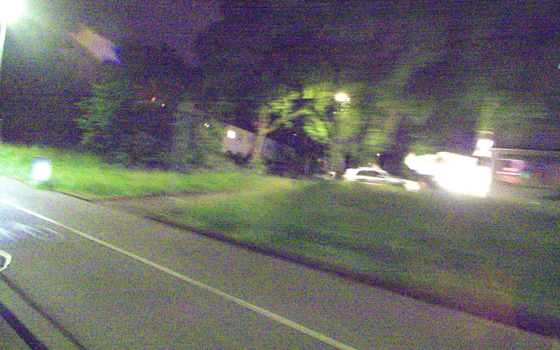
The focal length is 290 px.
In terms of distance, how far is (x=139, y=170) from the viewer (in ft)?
49.3

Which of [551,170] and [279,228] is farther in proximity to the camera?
[551,170]

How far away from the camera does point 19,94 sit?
36183mm

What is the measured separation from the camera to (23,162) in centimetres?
1518

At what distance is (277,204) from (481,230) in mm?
4668

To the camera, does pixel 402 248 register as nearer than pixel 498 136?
Yes

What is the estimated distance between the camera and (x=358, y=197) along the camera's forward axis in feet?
29.9

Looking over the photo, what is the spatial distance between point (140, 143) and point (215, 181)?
14.8ft

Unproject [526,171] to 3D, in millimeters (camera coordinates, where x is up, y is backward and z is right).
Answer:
(617, -15792, 13424)

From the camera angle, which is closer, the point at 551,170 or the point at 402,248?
the point at 402,248

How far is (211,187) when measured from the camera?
13312 mm

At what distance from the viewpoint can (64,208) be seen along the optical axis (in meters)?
7.22

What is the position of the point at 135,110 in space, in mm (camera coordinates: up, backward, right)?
(3693, -15197, -7687)

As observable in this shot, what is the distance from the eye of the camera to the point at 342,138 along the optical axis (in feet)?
50.0

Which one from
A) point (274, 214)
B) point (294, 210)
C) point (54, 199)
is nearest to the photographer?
point (274, 214)

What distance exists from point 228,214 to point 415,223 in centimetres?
450

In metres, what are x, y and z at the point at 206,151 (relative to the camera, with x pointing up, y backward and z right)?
(1.88, -17.96, -4.70)

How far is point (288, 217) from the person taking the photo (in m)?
7.06

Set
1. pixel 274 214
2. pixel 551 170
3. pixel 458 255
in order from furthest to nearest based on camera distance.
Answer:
pixel 551 170 → pixel 274 214 → pixel 458 255

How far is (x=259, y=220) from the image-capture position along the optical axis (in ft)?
22.0

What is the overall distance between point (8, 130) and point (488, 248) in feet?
157

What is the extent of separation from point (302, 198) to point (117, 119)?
41.7 ft

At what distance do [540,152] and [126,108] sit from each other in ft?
75.9
